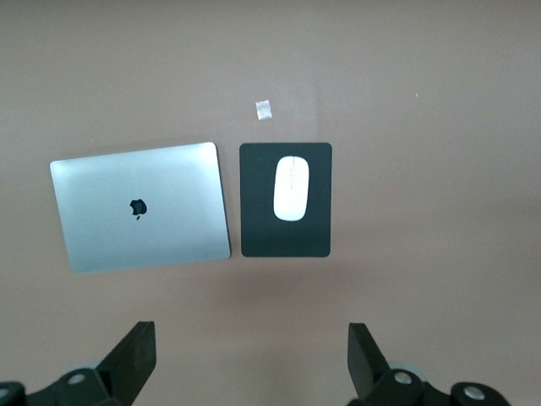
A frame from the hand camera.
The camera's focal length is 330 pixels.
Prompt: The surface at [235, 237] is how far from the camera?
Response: 602 millimetres

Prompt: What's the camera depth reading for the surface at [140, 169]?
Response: 584 millimetres

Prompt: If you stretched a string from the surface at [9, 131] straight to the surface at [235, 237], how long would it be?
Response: 451 millimetres

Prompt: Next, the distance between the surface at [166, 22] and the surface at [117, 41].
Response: 90 millimetres

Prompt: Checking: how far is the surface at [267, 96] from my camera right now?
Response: 566 millimetres

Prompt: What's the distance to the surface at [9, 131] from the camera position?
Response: 588 millimetres

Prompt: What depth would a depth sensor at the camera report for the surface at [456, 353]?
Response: 622 millimetres

